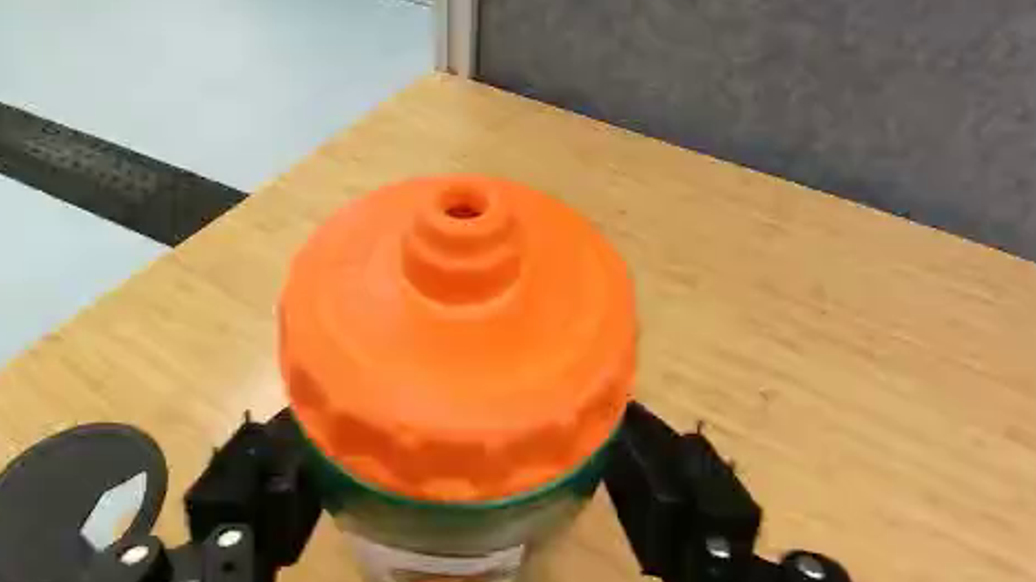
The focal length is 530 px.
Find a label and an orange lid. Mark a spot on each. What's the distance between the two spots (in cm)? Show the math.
Label: pixel (432, 578), depth ~ 13.9 cm
Orange lid: pixel (388, 366), depth ~ 11.0 cm
Offset in the image plane ~ 6.0 cm
Depth offset = 13.9 - 11.0 = 2.9 cm
Distance = sqrt(offset in the image plane**2 + depth offset**2) = sqrt(6.0**2 + 2.9**2) = 6.7 cm
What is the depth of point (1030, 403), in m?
0.317
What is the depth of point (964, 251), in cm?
40.8
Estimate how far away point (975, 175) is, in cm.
41.0
